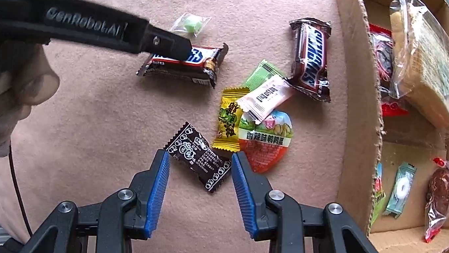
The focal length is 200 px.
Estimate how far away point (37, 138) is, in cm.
20.2
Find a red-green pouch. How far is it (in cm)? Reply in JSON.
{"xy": [267, 144], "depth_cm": 13.1}
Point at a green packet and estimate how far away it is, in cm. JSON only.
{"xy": [260, 74], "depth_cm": 15.7}
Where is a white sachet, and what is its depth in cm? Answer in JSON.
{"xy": [267, 96], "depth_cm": 13.9}
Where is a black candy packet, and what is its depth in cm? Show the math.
Location: (197, 157)
Endpoints: (174, 135), (223, 180)
Size in pixels = √((223 − 174)² + (180 − 135)²) = 67 px
Actual size ≈ 5.1 cm
Distance from the camera = focal length × actual size / size in pixels = 200 × 5.1 / 67 = 15.2 cm
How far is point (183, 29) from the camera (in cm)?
18.6
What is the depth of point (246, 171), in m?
0.10
